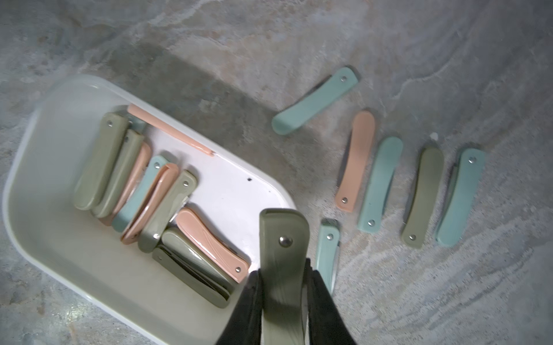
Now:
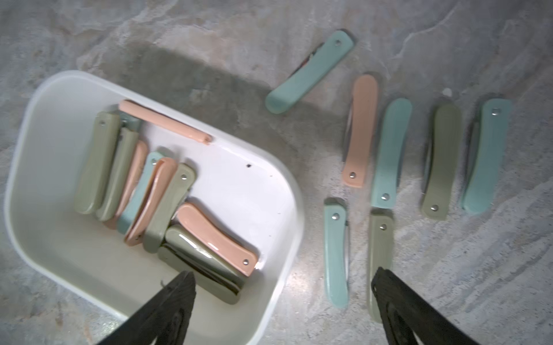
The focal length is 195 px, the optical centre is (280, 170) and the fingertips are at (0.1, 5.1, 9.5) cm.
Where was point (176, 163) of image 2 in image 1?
[179, 170]
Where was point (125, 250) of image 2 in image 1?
[120, 248]
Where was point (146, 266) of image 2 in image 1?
[140, 265]
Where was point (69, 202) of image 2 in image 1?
[67, 196]
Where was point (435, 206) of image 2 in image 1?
[413, 236]
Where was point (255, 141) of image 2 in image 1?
[257, 157]
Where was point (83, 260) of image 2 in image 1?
[78, 255]
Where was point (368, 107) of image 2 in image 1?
[365, 141]
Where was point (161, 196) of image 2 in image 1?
[161, 199]
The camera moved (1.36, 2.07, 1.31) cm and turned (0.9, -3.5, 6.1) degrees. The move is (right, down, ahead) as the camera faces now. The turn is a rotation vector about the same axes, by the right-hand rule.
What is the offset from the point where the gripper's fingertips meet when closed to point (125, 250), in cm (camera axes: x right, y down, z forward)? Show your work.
Match in image 1: (120, 248)
Lens distortion: small
With the camera's turn undone = (120, 248) rotated by (-0.9, 3.5, -6.1) degrees = (147, 263)
Parallax in x = 147 - 125 = 22 px
Pixels from centre = 147 - 280 = -133 px
Depth = (focal length * move right - pixels from centre * move ahead) / parallax = (195 * 1.36 - (-133) * 1.31) / 22 = (265.2 - (-174.23)) / 22 = 439.43 / 22 = 20.0 cm
Right of the camera ≈ -16.0 cm
Down from the camera ≈ 7.7 cm
From the fingertips = (right, down, depth) - fingertips = (-16.0, 7.7, 20.0) - (0.1, 5.1, 9.5) = (-16.1, 2.6, 10.5) cm
Is that point where the fingertips would close? no
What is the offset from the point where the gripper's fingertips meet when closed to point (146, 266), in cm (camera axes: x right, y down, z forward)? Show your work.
Match in image 1: (140, 265)
Lens distortion: small
With the camera's turn undone = (140, 265) rotated by (-0.9, 3.5, -6.1) degrees = (167, 278)
Parallax in x = 167 - 146 = 21 px
Pixels from centre = 167 - 280 = -113 px
Depth = (focal length * move right - pixels from centre * move ahead) / parallax = (195 * 1.36 - (-113) * 1.31) / 21 = (265.2 - (-148.03)) / 21 = 413.23 / 21 = 19.7 cm
Right of the camera ≈ -13.6 cm
Down from the camera ≈ 9.1 cm
From the fingertips = (right, down, depth) - fingertips = (-13.6, 9.1, 19.7) - (0.1, 5.1, 9.5) = (-13.7, 4.0, 10.2) cm
Is that point where the fingertips would close? no
